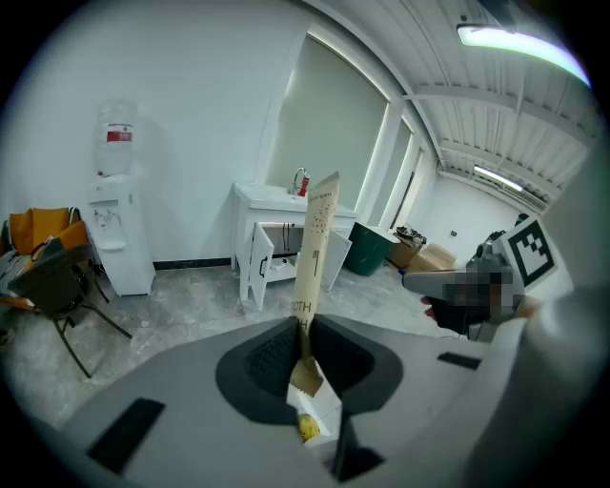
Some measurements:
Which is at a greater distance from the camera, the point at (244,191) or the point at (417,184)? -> point at (417,184)
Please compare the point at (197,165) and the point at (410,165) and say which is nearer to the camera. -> point at (197,165)
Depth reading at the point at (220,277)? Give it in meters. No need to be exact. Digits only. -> 1.2
